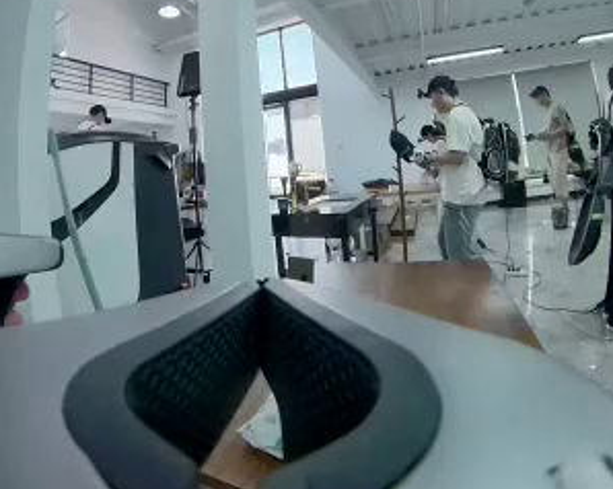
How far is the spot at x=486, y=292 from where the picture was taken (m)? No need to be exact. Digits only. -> 0.9
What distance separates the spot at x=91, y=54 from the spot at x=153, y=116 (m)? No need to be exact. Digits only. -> 2.0
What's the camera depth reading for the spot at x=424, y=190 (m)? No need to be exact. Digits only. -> 3.3
